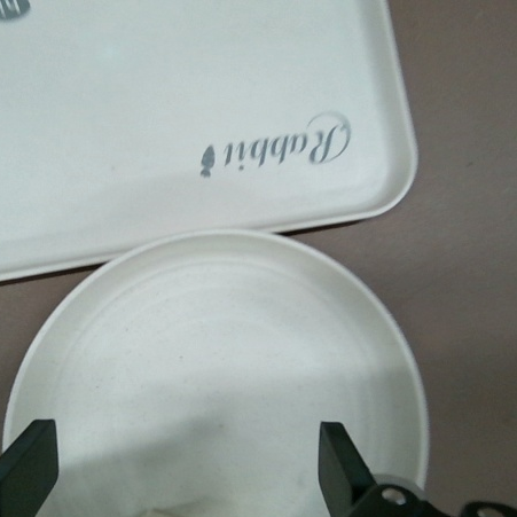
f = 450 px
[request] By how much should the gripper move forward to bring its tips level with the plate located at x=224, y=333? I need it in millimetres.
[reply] 73
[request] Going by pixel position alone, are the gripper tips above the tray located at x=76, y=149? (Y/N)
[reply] N
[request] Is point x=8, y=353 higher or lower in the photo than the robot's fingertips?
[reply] higher
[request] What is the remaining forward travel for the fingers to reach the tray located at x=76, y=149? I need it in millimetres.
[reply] 75
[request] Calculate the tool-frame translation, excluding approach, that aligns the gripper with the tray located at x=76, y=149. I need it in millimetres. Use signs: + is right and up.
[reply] [-62, 123]
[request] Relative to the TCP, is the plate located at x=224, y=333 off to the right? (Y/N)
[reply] Y
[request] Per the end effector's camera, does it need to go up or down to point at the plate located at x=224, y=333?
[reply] up
